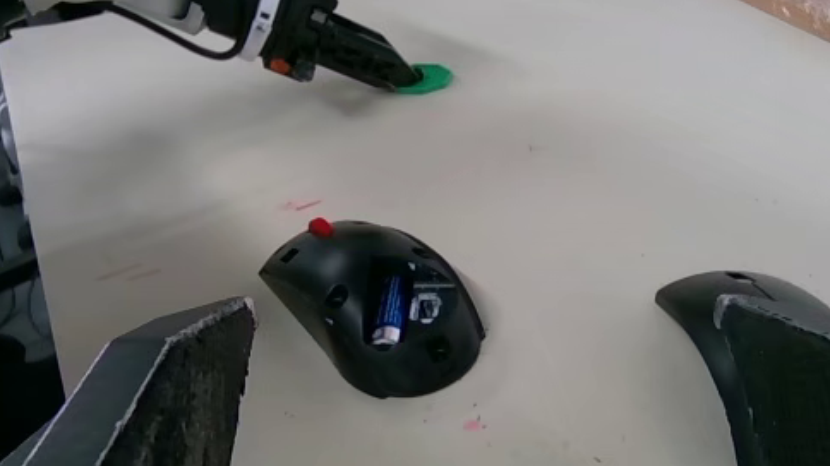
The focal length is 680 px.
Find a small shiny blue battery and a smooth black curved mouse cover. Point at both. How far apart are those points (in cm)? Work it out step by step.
Small shiny blue battery: pixel (393, 297), depth ≈ 25.6 cm
Smooth black curved mouse cover: pixel (328, 276), depth ≈ 26.5 cm
Gap across the image ≈ 2.7 cm
Depth gap = 26.5 − 25.6 = 0.9 cm
Total distance = √(gap across the image² + depth gap²) = √(2.7² + 0.9²) = 2.8 cm
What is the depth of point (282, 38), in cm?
42.4
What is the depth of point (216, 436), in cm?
8.4
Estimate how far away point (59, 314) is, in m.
0.308
